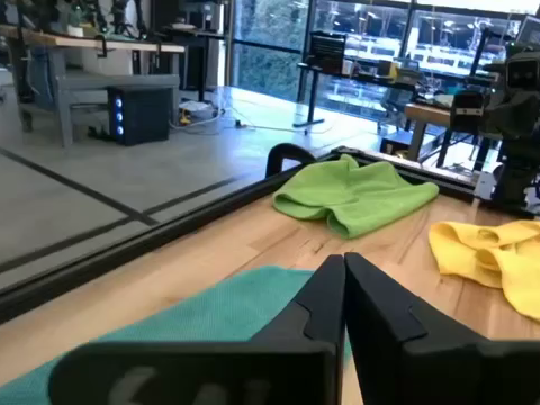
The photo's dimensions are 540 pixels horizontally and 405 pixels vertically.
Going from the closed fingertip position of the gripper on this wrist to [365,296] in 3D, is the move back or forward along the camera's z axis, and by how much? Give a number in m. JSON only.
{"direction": "back", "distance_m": 0.031}

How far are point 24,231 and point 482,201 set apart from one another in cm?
211.9

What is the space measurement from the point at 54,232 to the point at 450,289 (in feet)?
6.803

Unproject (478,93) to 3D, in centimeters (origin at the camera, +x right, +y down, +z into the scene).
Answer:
(32.6, -17.0, 53.7)

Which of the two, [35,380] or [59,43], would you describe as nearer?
[35,380]

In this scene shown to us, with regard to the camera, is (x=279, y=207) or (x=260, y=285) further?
(x=279, y=207)

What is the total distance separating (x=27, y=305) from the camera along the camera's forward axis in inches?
13.08

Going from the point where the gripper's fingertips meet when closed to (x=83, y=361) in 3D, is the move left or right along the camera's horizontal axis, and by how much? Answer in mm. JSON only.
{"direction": "left", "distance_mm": 40}

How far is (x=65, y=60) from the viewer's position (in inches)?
120.64

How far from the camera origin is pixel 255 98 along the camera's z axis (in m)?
5.317

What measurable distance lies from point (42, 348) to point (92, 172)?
273.4cm

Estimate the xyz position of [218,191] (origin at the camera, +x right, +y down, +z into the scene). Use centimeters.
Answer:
(-35.9, -7.6, 267.5)

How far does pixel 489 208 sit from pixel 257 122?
158.19 inches

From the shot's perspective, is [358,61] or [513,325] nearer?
[513,325]

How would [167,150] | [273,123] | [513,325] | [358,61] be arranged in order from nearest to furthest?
[513,325]
[167,150]
[358,61]
[273,123]

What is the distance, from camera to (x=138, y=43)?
3.340 metres

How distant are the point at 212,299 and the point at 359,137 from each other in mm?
4104

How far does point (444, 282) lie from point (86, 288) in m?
0.391

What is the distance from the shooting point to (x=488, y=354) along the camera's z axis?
33 millimetres

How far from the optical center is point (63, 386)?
0.128 ft

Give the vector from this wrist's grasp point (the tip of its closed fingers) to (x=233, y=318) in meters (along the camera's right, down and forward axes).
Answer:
(-0.054, 0.084, 0.223)

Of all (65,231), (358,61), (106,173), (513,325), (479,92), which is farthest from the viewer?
(358,61)

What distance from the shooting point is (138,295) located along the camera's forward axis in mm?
361

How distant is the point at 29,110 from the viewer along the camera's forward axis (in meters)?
3.420

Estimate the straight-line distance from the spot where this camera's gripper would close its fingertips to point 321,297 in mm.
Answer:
35

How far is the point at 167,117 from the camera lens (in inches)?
140.44

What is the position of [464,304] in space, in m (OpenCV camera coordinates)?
(0.217, 0.114, 0.384)
